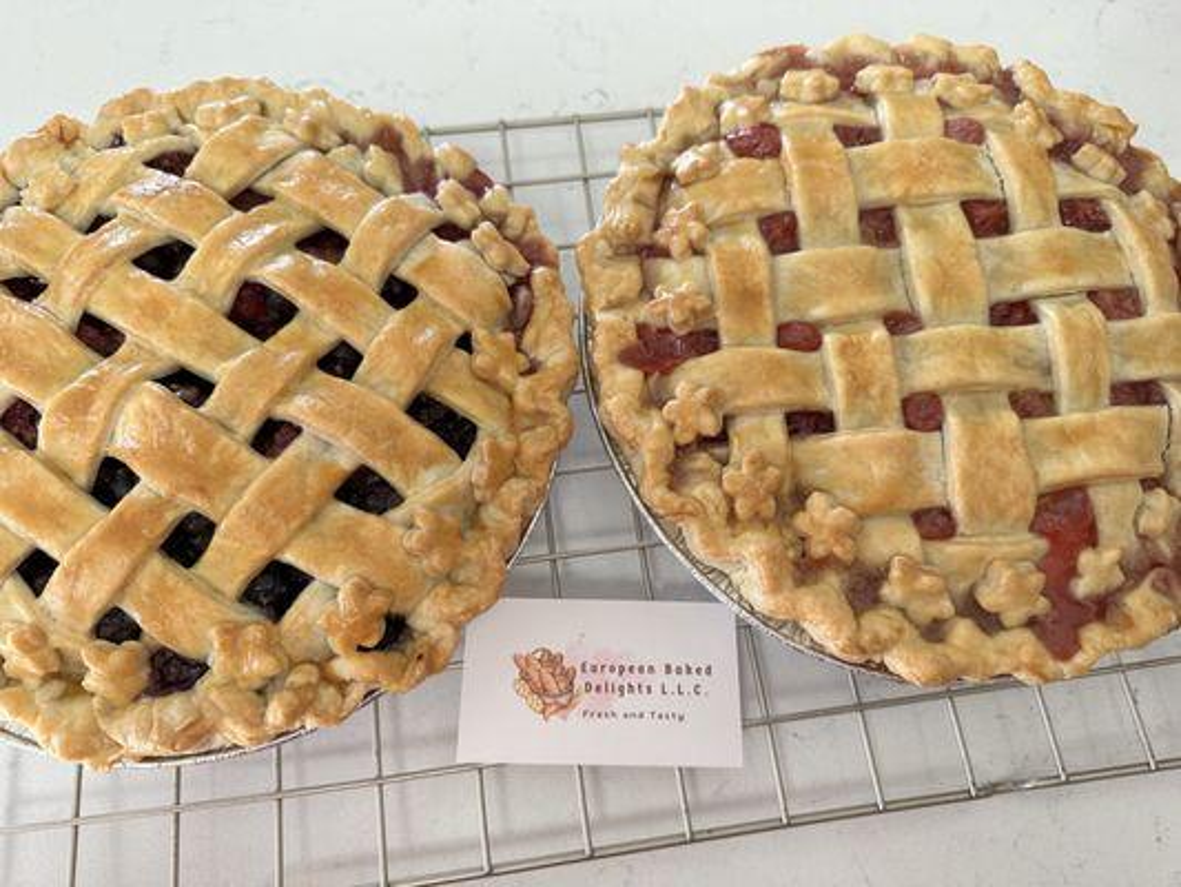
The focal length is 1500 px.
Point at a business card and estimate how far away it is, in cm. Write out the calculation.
Location: (601, 684)
Opposite edges: (464, 684), (736, 686)
Span in pixels = √((736 − 464)² + (686 − 684)²) = 272 px
True span ≈ 8.8 cm
Distance = focal length × true span ÷ span in pixels = 1500 × 8.8 ÷ 272 = 48.5 cm
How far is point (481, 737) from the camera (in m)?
0.481
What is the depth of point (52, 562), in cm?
43.4
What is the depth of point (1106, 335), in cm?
46.5
